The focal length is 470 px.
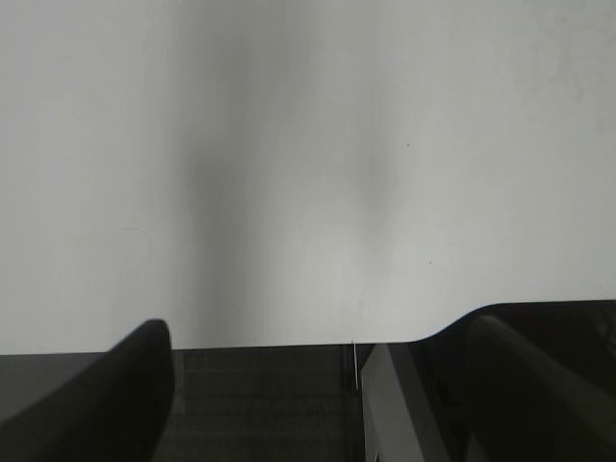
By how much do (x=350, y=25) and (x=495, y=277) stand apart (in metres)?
0.175

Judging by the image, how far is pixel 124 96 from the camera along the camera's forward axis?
29.4 centimetres

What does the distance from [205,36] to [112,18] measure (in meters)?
0.058

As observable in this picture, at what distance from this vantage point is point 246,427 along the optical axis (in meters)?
0.901

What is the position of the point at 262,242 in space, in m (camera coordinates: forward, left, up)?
(0.300, 0.029, -0.017)

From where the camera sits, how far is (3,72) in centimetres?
29.7

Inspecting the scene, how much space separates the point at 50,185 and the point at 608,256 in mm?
347

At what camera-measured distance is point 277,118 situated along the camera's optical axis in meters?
0.289

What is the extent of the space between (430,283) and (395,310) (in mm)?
28

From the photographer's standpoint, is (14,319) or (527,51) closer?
(527,51)

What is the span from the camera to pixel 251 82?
0.287 metres

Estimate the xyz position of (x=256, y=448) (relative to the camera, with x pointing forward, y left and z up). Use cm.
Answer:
(90.6, 9.8, -44.2)

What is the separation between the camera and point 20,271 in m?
0.314

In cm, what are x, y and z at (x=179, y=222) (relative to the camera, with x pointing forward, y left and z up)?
(30.2, 8.2, -0.5)

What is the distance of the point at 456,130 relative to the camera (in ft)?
0.926

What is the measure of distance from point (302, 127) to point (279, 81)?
31mm

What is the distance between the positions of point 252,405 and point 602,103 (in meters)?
0.792

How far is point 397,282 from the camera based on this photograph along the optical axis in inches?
11.68

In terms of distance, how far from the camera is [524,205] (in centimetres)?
28.5
